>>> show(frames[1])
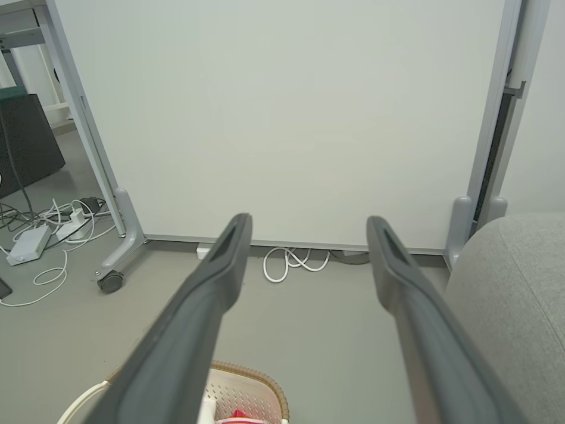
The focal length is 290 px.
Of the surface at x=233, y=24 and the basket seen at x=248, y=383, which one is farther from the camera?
surface at x=233, y=24

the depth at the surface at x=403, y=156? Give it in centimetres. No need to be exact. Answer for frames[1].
65

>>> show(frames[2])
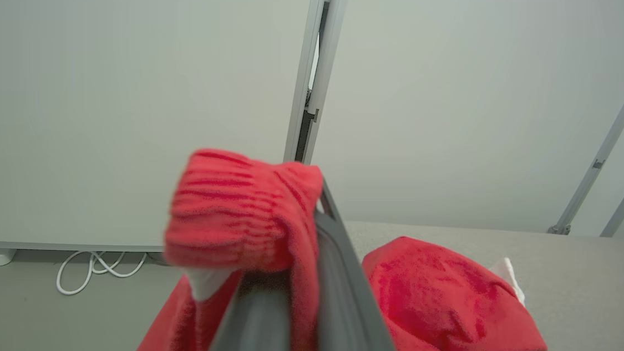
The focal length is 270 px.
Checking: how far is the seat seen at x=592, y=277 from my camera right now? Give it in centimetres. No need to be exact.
43

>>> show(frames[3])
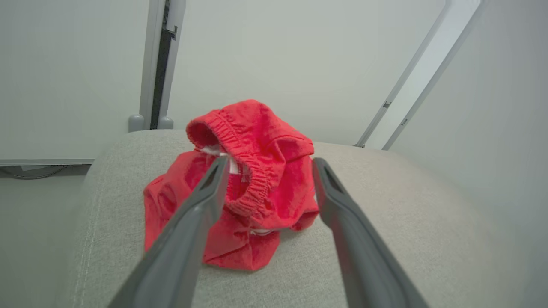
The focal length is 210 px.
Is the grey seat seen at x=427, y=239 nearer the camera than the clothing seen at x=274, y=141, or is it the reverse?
clothing

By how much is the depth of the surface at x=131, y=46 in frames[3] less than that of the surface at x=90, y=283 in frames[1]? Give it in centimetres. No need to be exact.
43

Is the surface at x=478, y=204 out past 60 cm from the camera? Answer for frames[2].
yep

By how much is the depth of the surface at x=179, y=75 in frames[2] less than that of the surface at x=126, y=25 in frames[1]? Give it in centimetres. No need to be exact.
11

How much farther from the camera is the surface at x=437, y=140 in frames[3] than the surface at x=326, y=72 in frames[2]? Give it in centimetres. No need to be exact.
28

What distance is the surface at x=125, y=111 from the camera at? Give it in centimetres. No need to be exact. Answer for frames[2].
56

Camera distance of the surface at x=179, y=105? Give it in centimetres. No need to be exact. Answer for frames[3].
64

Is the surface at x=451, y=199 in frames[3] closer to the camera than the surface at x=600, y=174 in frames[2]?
yep

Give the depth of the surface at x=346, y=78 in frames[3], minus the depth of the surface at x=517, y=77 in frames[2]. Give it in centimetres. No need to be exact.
16

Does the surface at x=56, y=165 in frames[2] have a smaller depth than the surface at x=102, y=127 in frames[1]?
yep

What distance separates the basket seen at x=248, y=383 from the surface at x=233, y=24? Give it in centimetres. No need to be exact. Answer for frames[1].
67

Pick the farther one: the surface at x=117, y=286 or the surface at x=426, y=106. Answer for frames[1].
surface at x=117, y=286

